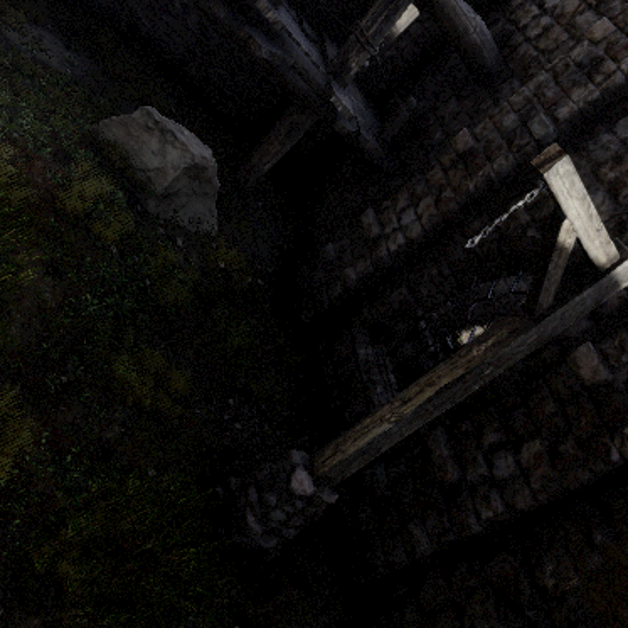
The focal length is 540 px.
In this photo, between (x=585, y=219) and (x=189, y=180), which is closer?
(x=585, y=219)

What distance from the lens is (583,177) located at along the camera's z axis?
742 centimetres

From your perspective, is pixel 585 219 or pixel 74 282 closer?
pixel 585 219

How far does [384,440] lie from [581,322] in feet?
9.96

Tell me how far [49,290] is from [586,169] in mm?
6815

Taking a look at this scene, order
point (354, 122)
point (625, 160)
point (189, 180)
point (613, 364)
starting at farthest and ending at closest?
point (354, 122) > point (189, 180) > point (625, 160) > point (613, 364)

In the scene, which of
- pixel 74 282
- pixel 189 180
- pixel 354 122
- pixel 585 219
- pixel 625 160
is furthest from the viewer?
pixel 354 122

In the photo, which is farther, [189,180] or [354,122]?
[354,122]

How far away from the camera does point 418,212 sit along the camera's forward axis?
896 cm

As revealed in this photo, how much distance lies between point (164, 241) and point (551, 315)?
512 cm

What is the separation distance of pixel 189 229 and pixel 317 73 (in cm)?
339

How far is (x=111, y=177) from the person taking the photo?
721 centimetres

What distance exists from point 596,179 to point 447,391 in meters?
4.30

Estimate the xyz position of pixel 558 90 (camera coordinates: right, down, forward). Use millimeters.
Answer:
(3590, -3183, 8146)

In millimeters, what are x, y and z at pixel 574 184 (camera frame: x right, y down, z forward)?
(1815, -868, 3758)

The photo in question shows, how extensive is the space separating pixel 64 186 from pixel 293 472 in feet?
13.8

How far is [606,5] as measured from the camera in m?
8.87

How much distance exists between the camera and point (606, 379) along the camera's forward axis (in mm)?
5477

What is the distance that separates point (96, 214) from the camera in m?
6.51

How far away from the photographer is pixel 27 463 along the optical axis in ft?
15.9

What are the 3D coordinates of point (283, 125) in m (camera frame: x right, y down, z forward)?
(-0.47, -3.14, 9.96)

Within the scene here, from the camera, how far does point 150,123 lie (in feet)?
25.5

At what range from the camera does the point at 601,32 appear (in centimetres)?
808
